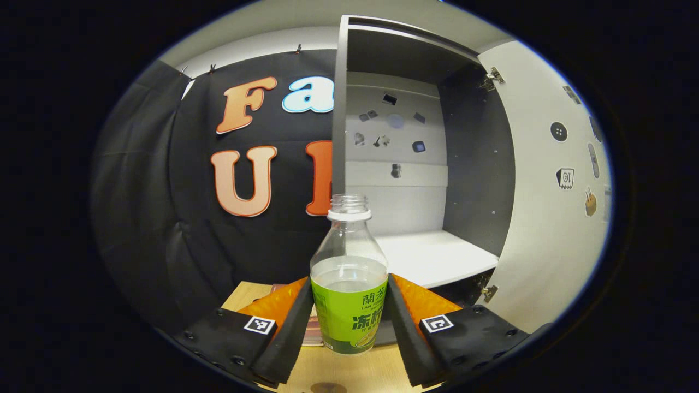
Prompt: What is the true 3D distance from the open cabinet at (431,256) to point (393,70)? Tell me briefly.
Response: Roughly 65.7 centimetres in a straight line.

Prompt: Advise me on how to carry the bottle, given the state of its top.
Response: Keep it upright; it's uncapped.

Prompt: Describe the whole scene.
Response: A fisheye view shows a gripper with black and orange fingers holding a clear bottle with a green label. Behind it, a cabinet with a white interior back stands open, with small pictures stuck inside it and on its door. To the left, large colourful letters hang on a black cloth.

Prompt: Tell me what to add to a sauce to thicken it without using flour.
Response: A cornstarch slurry.

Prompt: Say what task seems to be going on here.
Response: A gripper is holding a bottle in front of an open cabinet, perhaps to place it inside.

